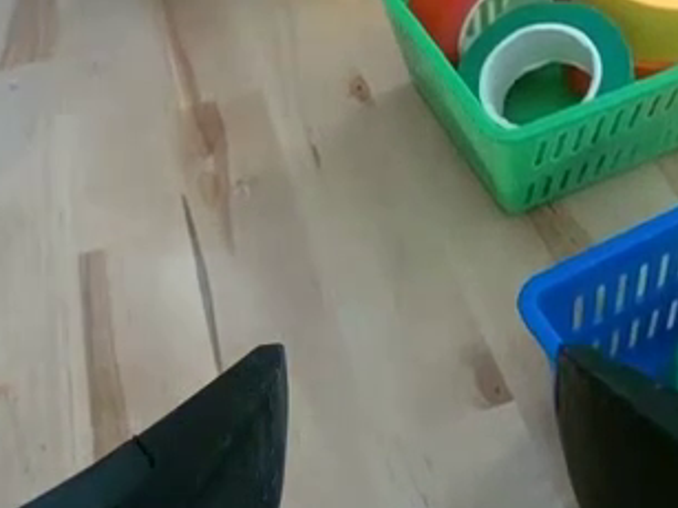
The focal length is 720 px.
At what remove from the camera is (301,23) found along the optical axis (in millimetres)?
345

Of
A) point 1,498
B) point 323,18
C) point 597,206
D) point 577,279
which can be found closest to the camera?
point 577,279

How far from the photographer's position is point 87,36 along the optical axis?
362 mm

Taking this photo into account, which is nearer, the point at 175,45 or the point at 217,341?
the point at 217,341

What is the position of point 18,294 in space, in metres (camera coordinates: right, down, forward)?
(-0.119, 0.015, 0.273)

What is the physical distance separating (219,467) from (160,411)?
174 millimetres

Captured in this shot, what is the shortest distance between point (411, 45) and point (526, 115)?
0.194ft

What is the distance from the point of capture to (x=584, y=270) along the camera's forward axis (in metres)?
0.180

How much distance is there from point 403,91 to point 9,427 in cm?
19.8

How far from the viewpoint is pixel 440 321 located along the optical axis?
241 mm

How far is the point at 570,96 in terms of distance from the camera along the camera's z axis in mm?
280

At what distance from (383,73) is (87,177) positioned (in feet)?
0.437

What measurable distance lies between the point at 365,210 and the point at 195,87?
0.110 metres

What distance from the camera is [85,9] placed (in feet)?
1.235

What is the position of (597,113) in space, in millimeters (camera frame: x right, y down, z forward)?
(79, -43, 216)

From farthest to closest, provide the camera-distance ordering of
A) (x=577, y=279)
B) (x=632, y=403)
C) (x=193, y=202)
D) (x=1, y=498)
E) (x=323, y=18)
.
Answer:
(x=323, y=18)
(x=193, y=202)
(x=1, y=498)
(x=577, y=279)
(x=632, y=403)

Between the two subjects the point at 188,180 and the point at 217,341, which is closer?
the point at 217,341

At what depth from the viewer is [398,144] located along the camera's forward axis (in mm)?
291

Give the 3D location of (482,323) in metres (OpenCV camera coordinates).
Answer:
(0.048, 0.023, 0.239)

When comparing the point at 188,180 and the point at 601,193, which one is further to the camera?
the point at 188,180

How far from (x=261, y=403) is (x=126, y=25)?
32.2 centimetres

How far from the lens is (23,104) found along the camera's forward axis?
1.111ft

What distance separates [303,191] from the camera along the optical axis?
0.283m
